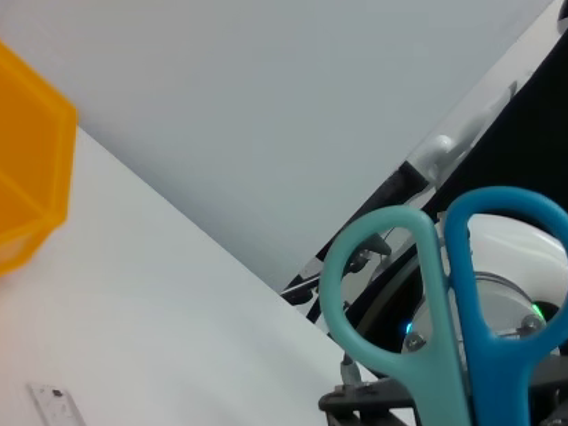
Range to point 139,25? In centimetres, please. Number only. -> 80.5
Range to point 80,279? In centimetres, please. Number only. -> 59.0
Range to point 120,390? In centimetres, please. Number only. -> 51.7
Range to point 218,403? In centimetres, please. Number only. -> 58.7
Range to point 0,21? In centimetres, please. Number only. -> 81.0
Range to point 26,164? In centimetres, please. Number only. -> 49.3
